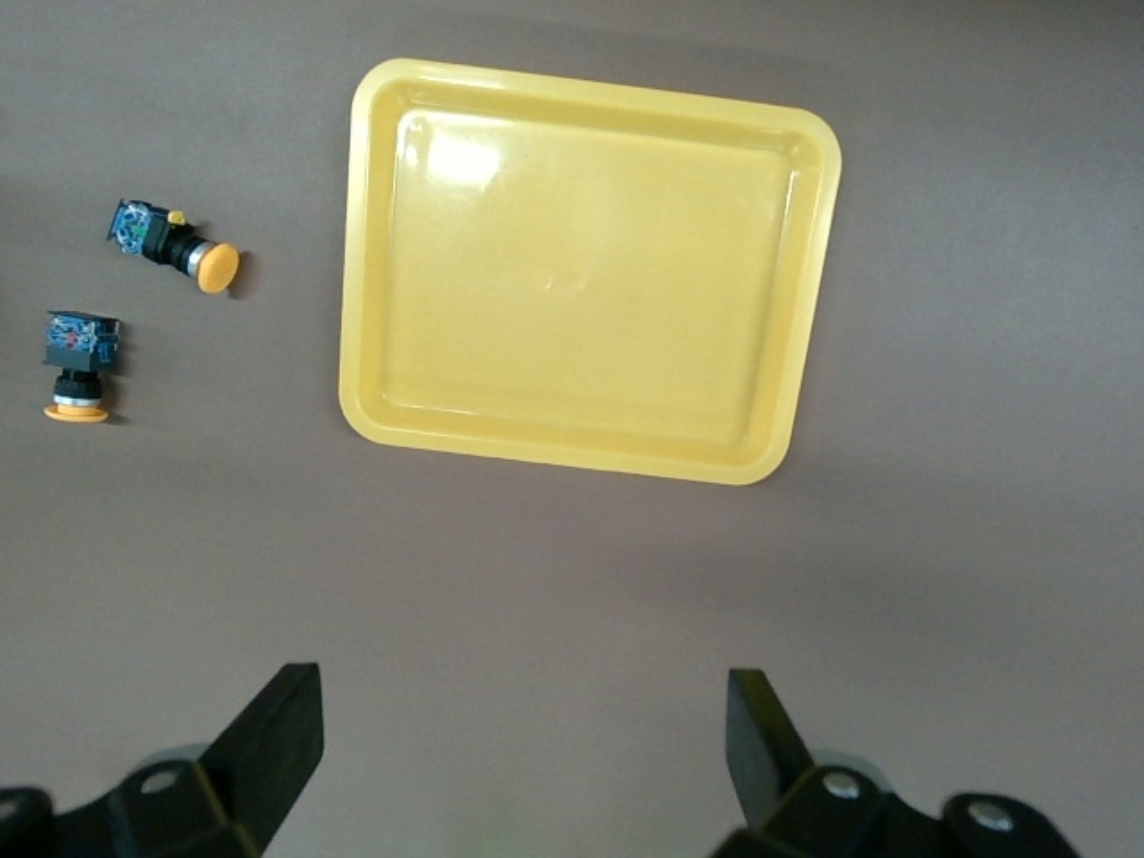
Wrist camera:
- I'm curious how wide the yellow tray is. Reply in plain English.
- I'd estimate 33.4 cm.
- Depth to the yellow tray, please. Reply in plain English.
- It's 50.9 cm away.
